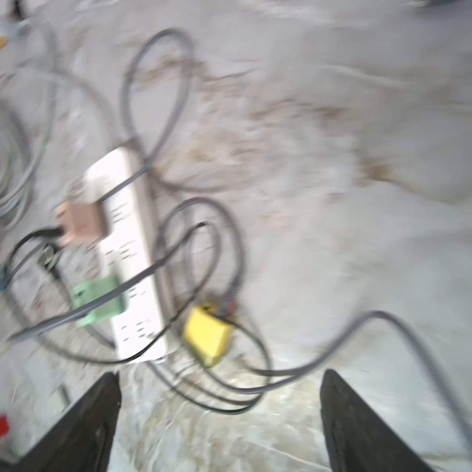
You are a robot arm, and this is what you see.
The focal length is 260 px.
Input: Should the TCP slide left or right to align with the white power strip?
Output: left
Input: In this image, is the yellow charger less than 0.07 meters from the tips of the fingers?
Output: no
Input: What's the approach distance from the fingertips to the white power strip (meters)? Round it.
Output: 0.20 meters
